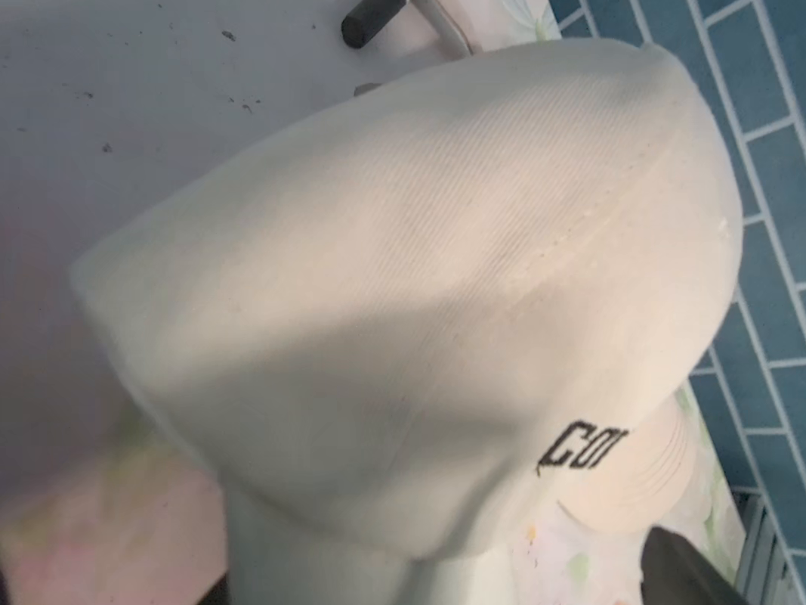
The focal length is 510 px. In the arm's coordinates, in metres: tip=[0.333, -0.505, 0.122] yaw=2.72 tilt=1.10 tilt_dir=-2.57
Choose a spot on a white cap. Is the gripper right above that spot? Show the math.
White cap: pixel (514, 198)
Spot straight below the gripper: (229, 516)
Error right in the picture ≈ -0.013 m (measured in the arm's xy plane; from this camera angle, the point appears right of the landing spot)
Error up in the picture ≈ 0.054 m
Picture right, in the arm's axes = (cos(yaw), sin(yaw)) = (cos(2.72), sin(2.72)) = (-0.912, 0.409)
Picture up, in the arm's axes = (-sin(yaw), cos(yaw)) = (-0.409, -0.912)
Move = error right × picture right + error up × picture up = -0.013 × (-0.912, 0.409) + 0.054 × (-0.409, -0.912) = (-0.010, -0.055) m
Goal = tip + move = (0.333, -0.505) + (-0.010, -0.055) = (0.323, -0.560) m
Length of the move = √((-0.010)² + (-0.055)²) = 0.056 m
Lined up (within 0.02 m)? 0.056 ≥ 0.02, so no
